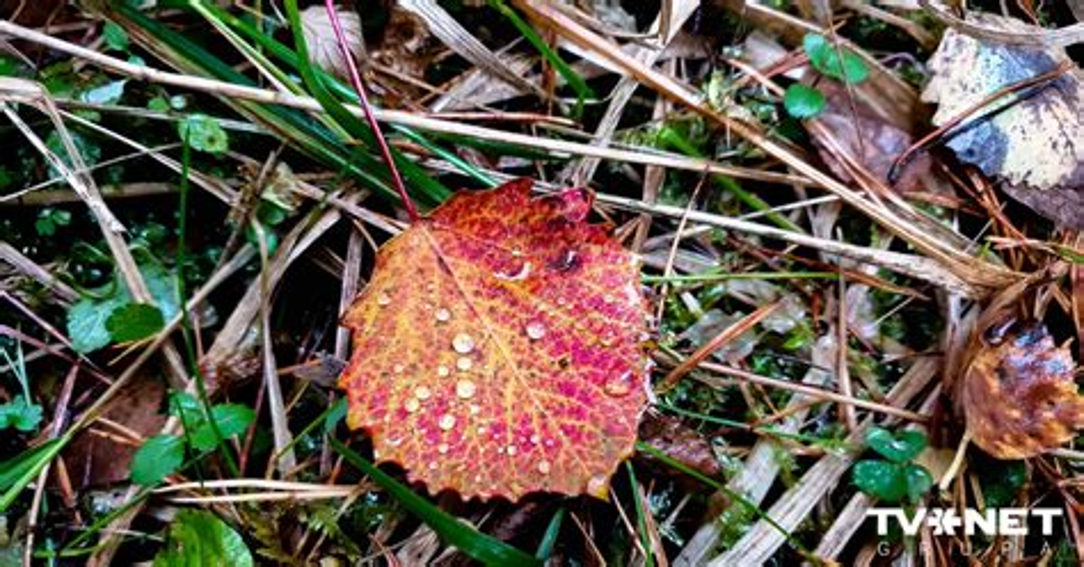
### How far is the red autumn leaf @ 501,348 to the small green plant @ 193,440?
Roughly 0.055 m in a straight line.

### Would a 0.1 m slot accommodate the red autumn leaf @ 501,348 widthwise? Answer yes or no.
Yes

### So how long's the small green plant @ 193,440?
It comes to about 0.022 m.

